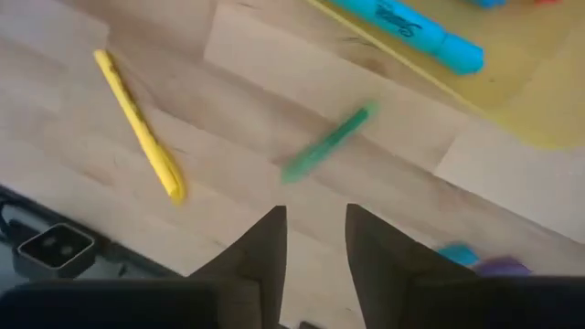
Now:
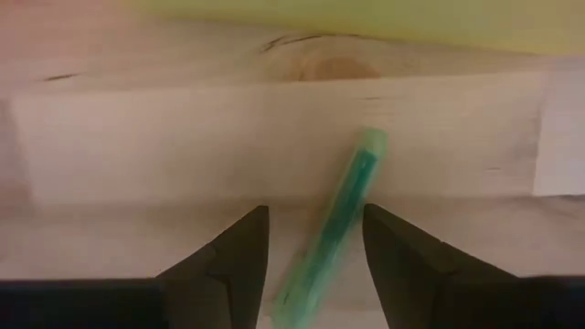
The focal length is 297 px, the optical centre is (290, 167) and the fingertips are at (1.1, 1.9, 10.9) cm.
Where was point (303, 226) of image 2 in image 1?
[318, 131]
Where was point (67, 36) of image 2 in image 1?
out of view
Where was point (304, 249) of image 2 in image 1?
[313, 142]
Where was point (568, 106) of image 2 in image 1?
[469, 140]
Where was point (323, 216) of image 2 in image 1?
[330, 130]
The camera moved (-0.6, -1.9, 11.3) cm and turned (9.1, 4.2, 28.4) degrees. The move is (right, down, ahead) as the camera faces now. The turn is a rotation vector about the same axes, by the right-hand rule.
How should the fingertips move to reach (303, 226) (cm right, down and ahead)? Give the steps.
Match in image 1: (318, 131)
Lens distortion: small
With the camera's turn undone = (318, 131) rotated by (-9.1, -4.2, -28.4) degrees = (288, 173)
Disparity in y = 173 - 226 = -53 px
Pixels from centre = 173 - 167 = 6 px
Depth = (focal length * move down - pixels from centre * move ahead) / disparity = (297 * (-1.9) - 6 * 11.3) / (-53) = (-564.3 - 67.8) / (-53) = -632.1 / (-53) = 11.9 cm
Right of the camera = (x - centre x) * depth / focal length = (303 - 290) * 11.9 / 297 = 0.5 cm
Down from the camera = (y - centre y) * depth / focal length = (226 - 167) * 11.9 / 297 = 2.4 cm
Offset = (right, down, depth) - fingertips = (0.5, 2.4, 11.9) - (1.1, 1.9, 10.9) = (-0.6, 0.5, 1.0) cm
Is that point where the fingertips would close? maybe
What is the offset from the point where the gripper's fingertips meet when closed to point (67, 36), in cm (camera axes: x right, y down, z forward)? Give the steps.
Match in image 1: out of view, so can't triangulate
Depth by eye ~ 10.2 cm
Right of the camera ~ -7.8 cm
Down from the camera ~ -4.6 cm
Offset = (right, down, depth) - fingertips = (-7.8, -4.6, 10.2) - (1.1, 1.9, 10.9) = (-8.9, -6.5, -0.7) cm
Is that point where the fingertips would close? no
